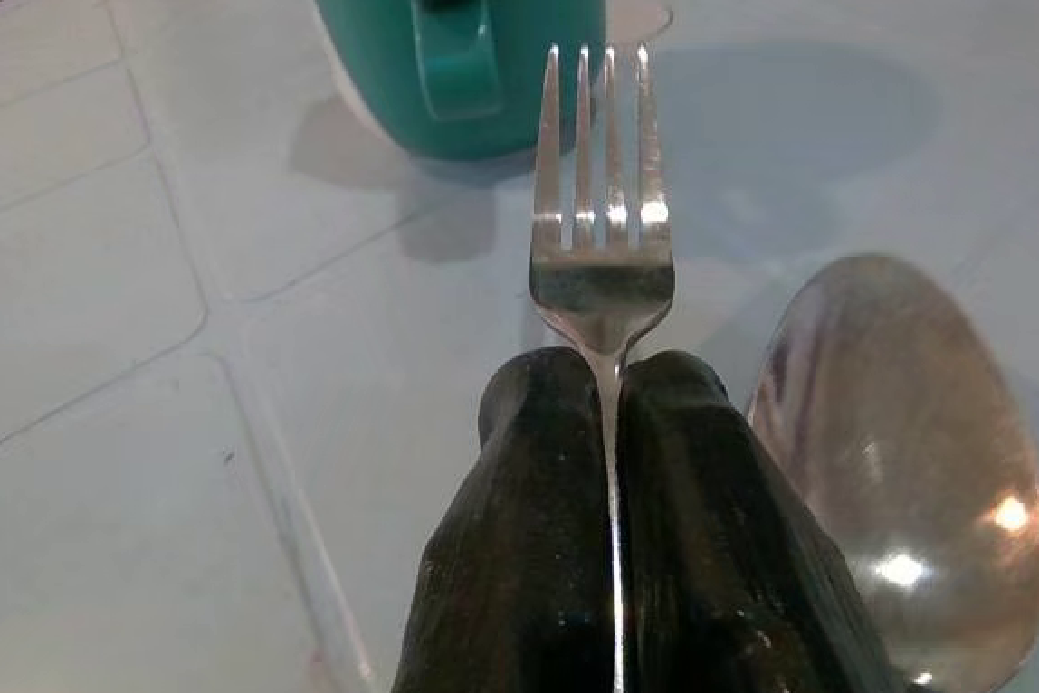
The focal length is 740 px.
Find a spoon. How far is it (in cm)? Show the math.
Location: (898, 455)
Edge pixels: (809, 281), (1027, 661)
Size in the image = √((1027 - 809)² + (661 - 281)²) = 438 px
Physical size ≈ 6.1 cm
Depth = focal length · physical size / size in the image = 740 · 6.1 / 438 = 10.3 cm
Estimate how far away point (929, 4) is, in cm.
22.6
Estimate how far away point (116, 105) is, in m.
0.259
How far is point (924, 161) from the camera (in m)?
0.168
